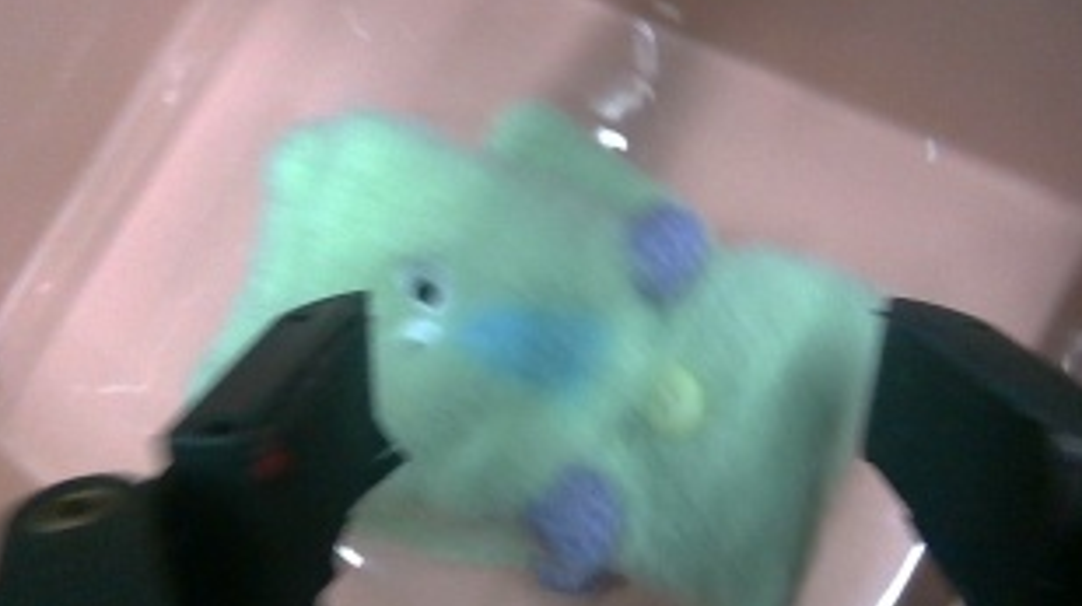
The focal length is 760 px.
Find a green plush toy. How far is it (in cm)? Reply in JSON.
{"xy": [621, 366], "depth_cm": 12.4}
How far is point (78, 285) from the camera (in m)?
0.202
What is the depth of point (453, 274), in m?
0.127
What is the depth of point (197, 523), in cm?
6.8
